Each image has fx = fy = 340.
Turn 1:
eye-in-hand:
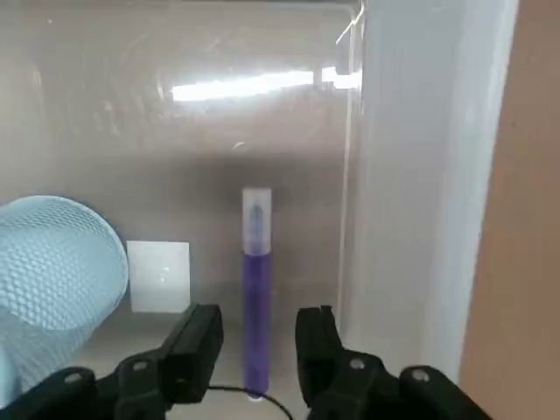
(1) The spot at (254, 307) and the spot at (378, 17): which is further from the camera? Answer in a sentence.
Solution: Comparing the spot at (254, 307) with the spot at (378, 17), the object at greater depth is the spot at (254, 307).
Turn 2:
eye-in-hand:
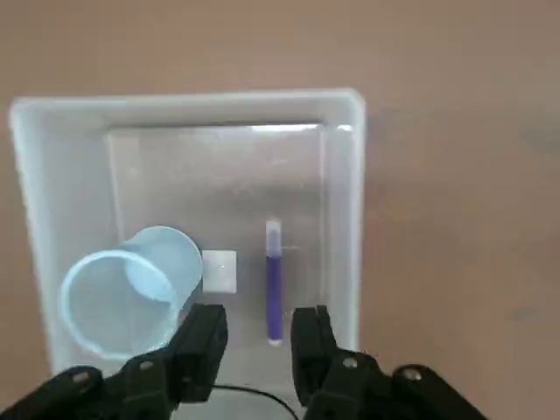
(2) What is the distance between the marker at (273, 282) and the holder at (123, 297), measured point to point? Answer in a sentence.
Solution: Measured point to point, the marker at (273, 282) and the holder at (123, 297) are 0.155m apart.
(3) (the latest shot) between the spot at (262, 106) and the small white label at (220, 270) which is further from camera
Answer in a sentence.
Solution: Between the spot at (262, 106) and the small white label at (220, 270), the more distant from the lens is the small white label at (220, 270).
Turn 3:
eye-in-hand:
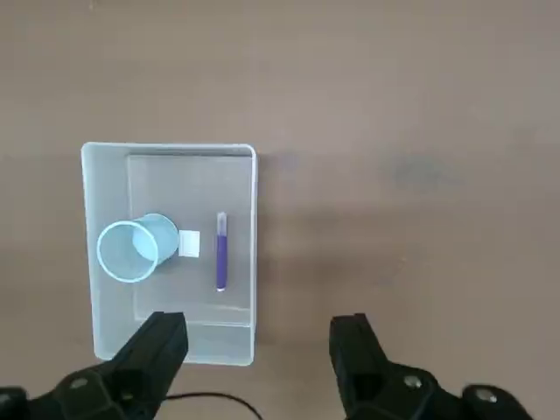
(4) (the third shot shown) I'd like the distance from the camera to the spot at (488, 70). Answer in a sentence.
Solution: By my estimate, the spot at (488, 70) is 0.523m from the camera.
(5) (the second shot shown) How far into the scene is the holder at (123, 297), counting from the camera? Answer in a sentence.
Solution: The distance from the camera to the holder at (123, 297) is 0.347m.
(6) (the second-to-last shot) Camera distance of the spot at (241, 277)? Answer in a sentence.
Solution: The spot at (241, 277) sits 0.357m from the camera.
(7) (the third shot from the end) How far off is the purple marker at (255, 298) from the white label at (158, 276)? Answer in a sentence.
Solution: The actual distance between the white label at (158, 276) and the purple marker at (255, 298) is close to 0.059m.
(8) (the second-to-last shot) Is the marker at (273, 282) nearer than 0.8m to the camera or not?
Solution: Yes.
